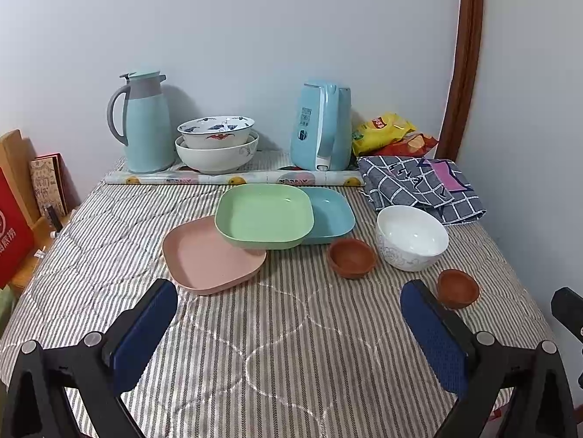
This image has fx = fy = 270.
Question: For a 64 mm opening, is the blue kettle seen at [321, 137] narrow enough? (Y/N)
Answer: N

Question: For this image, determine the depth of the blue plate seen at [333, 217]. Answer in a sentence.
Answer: The estimated depth of the blue plate seen at [333, 217] from the camera is 477 mm.

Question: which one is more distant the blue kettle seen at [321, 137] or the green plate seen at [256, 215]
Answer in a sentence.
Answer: Between the blue kettle seen at [321, 137] and the green plate seen at [256, 215], the more distant from the lens is the blue kettle.

